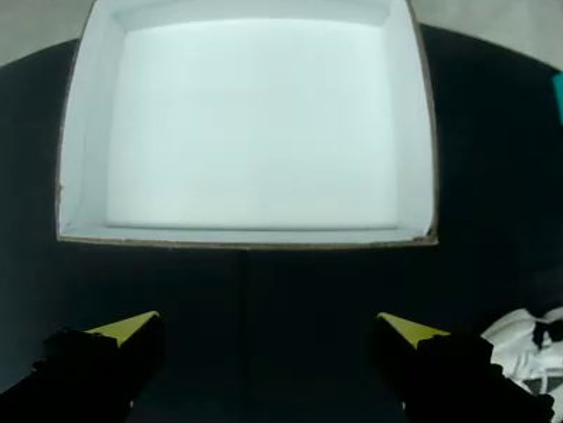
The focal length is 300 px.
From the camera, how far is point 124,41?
343 millimetres

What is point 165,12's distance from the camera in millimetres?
313

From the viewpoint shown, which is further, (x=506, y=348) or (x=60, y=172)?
(x=506, y=348)

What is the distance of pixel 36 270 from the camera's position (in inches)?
13.49

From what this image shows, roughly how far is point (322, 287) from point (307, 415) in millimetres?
201

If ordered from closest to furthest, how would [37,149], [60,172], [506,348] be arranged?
1. [60,172]
2. [506,348]
3. [37,149]

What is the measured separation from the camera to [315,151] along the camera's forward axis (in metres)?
0.352

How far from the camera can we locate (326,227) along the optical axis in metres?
0.353

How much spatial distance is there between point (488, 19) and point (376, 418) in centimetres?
79.3

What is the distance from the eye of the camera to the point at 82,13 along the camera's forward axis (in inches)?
16.51

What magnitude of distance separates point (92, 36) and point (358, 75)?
13.39 inches

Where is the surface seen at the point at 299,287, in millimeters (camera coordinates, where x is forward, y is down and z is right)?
(354, 92, 23)

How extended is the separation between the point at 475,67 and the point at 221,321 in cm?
52.5

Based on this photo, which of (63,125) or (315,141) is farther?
(315,141)

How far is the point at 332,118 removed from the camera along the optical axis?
0.352 metres

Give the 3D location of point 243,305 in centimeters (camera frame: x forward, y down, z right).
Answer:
(35.3, 11.6, -4.6)

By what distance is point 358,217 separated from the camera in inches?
13.92

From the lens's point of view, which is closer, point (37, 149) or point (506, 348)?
point (506, 348)

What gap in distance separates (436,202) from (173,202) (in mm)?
290

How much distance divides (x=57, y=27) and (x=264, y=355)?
0.735m

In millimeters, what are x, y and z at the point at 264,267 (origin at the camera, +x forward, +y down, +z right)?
(353, 67, -20)

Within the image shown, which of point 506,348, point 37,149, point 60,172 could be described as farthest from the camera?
point 37,149

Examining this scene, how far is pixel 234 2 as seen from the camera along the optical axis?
1.011 ft
